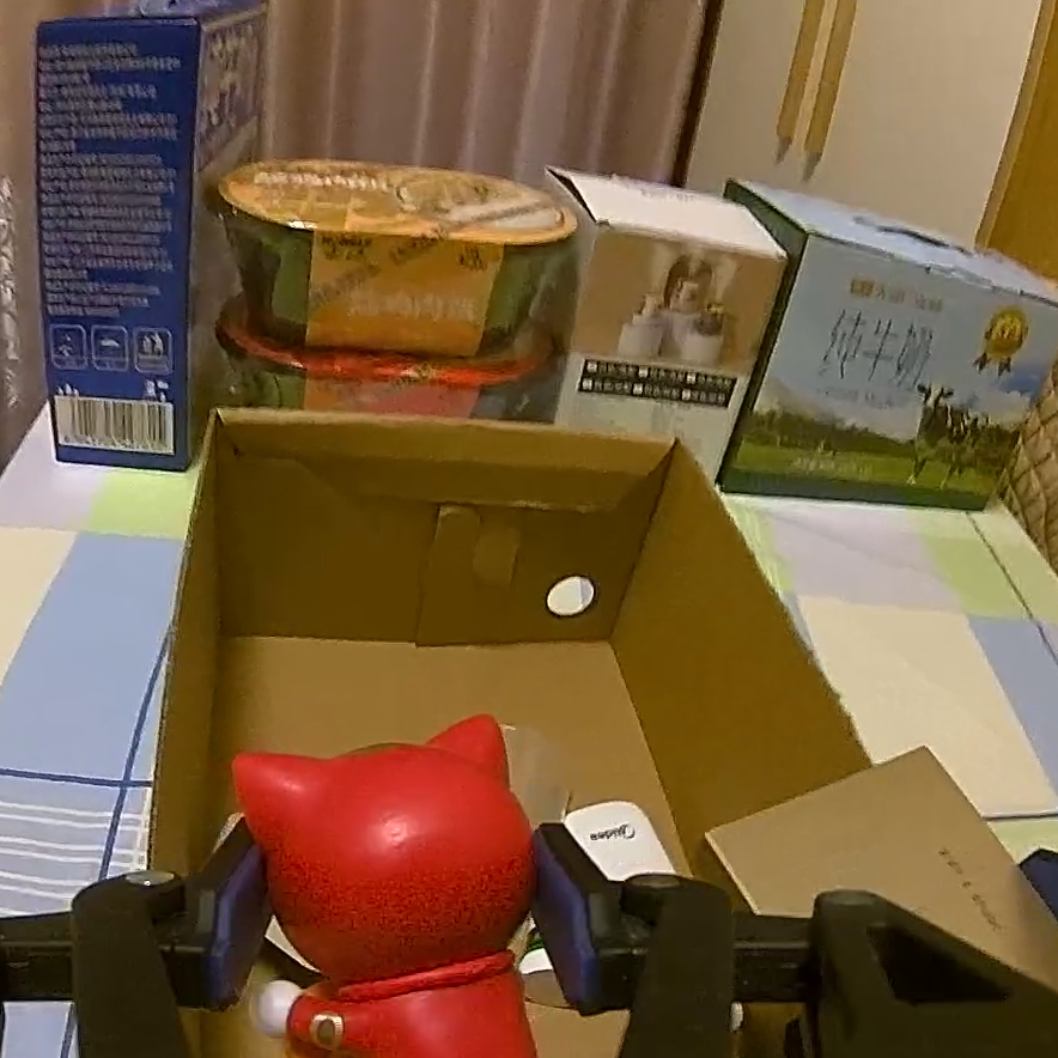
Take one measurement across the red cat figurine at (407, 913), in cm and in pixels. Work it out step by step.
Actual size ≈ 3.9 cm
Edges: (286, 933), (529, 894)
Apparent size = √((529 - 286)² + (933 - 894)²) = 246 px
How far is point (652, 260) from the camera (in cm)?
49.0
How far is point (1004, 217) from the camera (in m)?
0.609
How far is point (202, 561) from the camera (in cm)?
33.7
